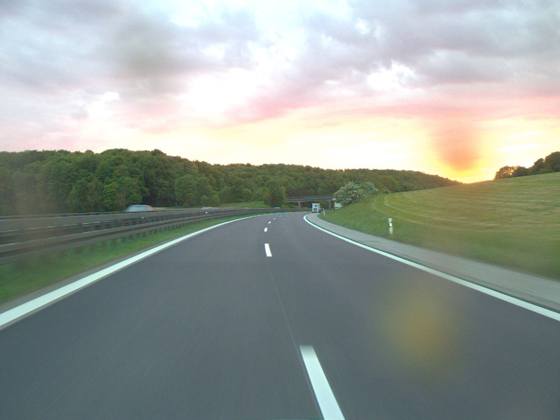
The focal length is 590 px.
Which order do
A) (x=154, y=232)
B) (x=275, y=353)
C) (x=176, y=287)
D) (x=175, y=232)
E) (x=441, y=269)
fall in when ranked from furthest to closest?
(x=175, y=232) > (x=154, y=232) > (x=441, y=269) > (x=176, y=287) > (x=275, y=353)

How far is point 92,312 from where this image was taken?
27.3ft

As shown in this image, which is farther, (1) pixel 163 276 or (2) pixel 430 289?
(1) pixel 163 276

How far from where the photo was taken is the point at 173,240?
24.8 metres

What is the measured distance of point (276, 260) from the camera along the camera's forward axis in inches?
661

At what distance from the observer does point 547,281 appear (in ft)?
40.8

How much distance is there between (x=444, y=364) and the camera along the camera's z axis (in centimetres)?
585

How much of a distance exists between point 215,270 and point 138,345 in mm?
7485

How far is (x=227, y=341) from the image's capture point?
6701mm

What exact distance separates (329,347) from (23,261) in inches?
264

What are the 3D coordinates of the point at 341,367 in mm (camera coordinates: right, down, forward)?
(597, 1448, 5696)

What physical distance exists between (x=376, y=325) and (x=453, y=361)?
1899 millimetres

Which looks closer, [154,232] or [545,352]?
[545,352]

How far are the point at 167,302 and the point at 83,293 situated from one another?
5.49 feet

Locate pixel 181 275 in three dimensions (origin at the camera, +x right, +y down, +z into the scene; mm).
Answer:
(-2157, 1369, 12810)

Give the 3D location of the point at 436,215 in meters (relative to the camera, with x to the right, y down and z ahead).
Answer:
(13.75, 0.41, 51.66)

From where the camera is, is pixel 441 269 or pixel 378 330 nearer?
pixel 378 330

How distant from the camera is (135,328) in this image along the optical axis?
7280 millimetres

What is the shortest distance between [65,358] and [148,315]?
2.31 m

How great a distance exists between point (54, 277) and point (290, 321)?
5.71 metres

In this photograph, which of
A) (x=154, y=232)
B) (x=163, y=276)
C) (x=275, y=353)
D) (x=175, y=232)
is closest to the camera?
(x=275, y=353)

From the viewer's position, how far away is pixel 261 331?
728 cm

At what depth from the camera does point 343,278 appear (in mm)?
12653
